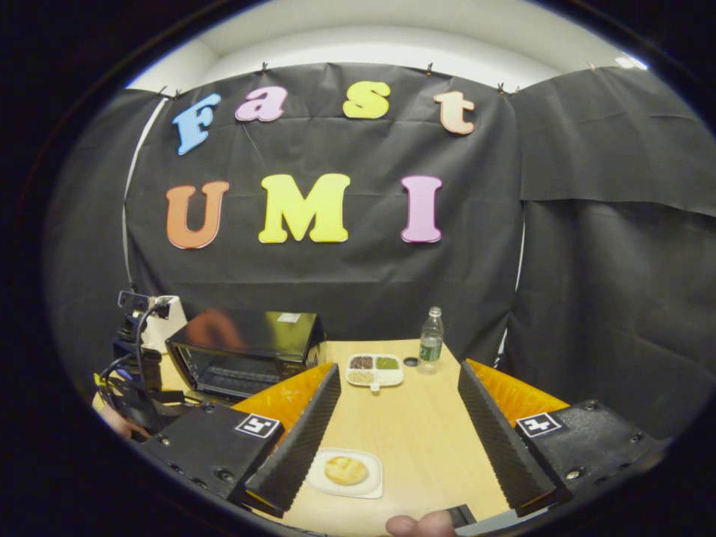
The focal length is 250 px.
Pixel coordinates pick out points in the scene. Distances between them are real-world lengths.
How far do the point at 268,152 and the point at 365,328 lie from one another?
939 mm

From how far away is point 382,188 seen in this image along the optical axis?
0.915 meters

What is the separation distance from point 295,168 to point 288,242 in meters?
0.344

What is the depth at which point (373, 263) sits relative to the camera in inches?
36.94

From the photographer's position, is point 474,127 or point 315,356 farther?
point 474,127

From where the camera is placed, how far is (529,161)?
77.3cm

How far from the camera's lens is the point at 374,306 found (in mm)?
945

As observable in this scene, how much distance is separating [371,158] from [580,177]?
0.840 meters

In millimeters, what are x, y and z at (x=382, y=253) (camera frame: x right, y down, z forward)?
(97, -65, 935)

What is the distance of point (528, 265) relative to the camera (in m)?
0.821

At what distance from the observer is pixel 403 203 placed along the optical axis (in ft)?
3.007

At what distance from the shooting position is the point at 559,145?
1.888 feet

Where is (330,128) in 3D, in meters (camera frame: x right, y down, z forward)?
(-0.145, -0.675, 0.855)

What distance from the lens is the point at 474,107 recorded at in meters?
0.825

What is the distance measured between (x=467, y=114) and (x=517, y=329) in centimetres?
119.1

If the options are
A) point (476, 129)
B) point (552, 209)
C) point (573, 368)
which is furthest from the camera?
point (476, 129)

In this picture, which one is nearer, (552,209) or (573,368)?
(573,368)

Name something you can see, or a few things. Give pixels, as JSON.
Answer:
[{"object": "white plate", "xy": [347, 471]}]
